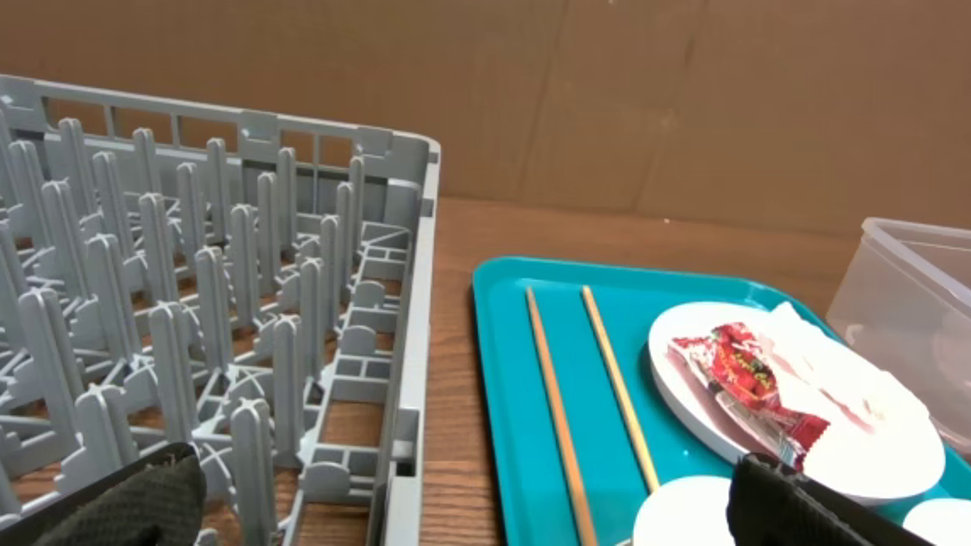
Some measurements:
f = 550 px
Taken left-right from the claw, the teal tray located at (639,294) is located 15.0 centimetres to the right.
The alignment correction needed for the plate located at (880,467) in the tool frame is 25.3 centimetres to the right and 17.9 centimetres down.
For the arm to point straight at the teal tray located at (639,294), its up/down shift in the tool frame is 15.4 centimetres down.
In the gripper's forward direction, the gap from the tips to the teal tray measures 36.2 centimetres.
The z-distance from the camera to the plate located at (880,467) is 33.5 centimetres.
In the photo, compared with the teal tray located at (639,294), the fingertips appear lower.
